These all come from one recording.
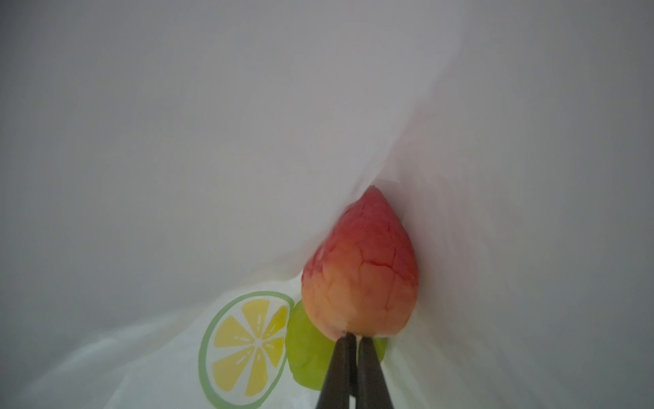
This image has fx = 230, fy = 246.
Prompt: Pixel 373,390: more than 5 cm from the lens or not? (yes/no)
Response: Yes

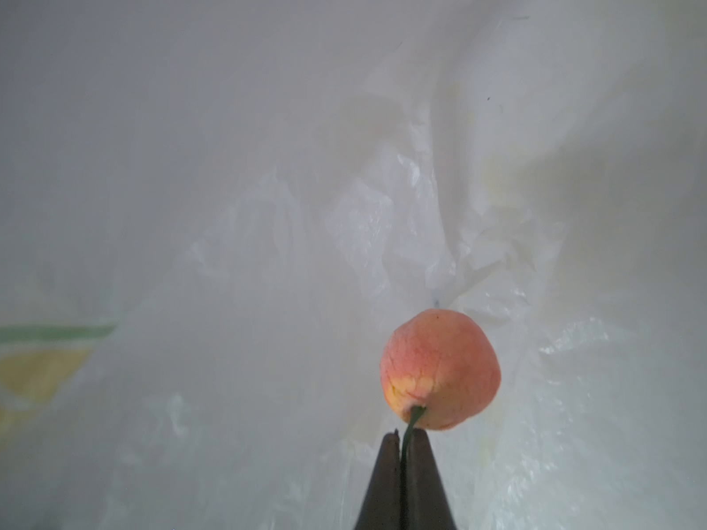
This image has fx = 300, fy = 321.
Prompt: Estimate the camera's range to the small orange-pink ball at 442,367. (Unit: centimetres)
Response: The small orange-pink ball at 442,367 sits about 9.2 cm away.

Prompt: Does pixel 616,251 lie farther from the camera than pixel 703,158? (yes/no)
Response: Yes

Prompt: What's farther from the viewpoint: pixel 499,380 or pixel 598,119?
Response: I'd go with pixel 598,119.

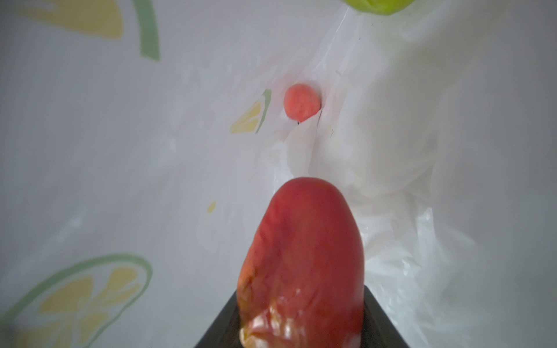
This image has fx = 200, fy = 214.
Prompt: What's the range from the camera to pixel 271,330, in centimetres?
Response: 6.7 cm or so.

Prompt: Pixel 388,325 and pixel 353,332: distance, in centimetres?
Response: Approximately 1.2 cm.

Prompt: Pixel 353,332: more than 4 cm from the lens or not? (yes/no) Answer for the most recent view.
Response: Yes

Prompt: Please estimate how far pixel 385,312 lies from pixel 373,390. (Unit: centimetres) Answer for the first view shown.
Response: They're about 2.7 cm apart.

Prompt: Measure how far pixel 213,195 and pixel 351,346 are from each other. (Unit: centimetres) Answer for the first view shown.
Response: Around 15.6 cm, point to point.

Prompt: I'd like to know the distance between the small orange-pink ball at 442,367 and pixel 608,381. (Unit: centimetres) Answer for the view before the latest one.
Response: The distance is about 10.2 cm.

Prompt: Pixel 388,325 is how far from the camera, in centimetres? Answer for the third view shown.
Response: It's 6.6 cm away.

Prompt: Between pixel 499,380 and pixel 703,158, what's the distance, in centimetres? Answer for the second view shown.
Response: They're about 11.1 cm apart.

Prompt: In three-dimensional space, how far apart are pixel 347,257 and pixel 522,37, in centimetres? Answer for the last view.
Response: I get 10.9 cm.

